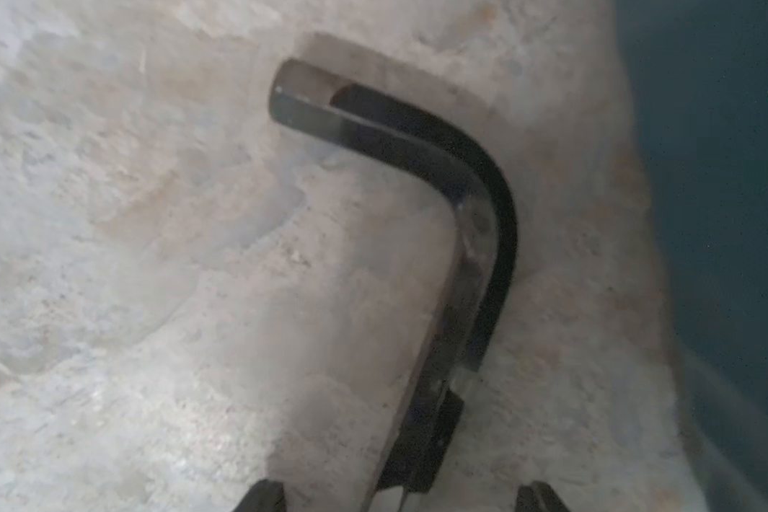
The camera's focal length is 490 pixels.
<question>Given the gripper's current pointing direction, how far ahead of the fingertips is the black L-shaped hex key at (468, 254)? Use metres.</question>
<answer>Roughly 0.015 metres.</answer>
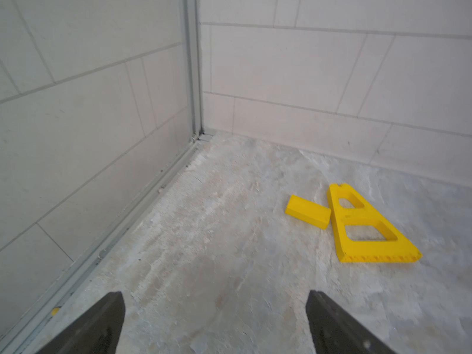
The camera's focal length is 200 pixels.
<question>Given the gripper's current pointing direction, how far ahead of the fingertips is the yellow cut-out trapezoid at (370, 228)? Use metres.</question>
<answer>Roughly 0.163 metres.</answer>
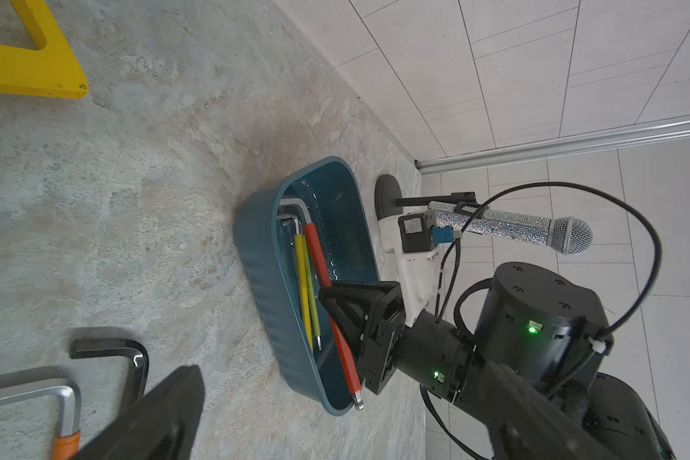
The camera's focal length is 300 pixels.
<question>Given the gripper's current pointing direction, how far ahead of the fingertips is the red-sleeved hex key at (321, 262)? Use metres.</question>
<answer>Roughly 0.229 metres.</answer>
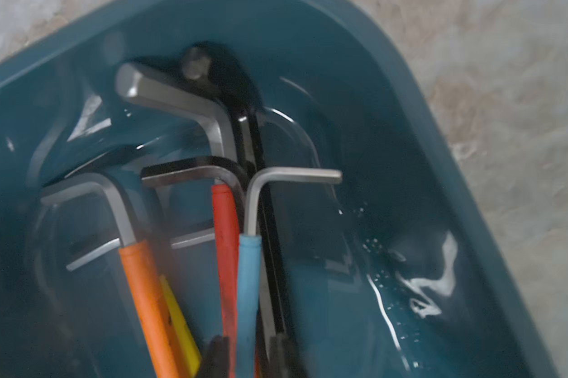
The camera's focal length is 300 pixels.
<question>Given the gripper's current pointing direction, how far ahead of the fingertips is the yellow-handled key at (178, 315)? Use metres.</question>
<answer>Roughly 0.033 metres.</answer>
